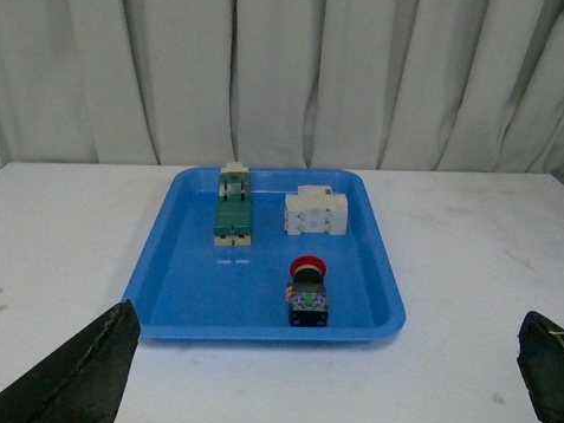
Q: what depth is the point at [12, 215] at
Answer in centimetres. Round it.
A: 62 cm from the camera.
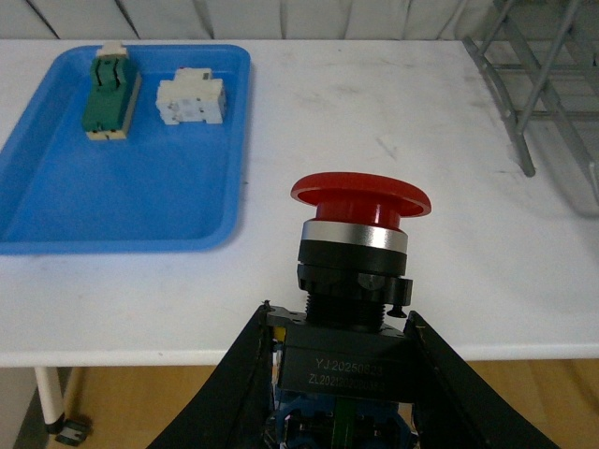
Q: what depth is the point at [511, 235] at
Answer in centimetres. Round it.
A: 39 cm from the camera.
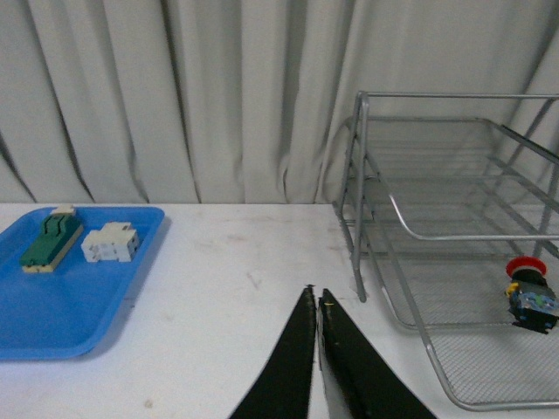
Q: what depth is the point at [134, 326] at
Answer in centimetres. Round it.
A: 46 cm from the camera.
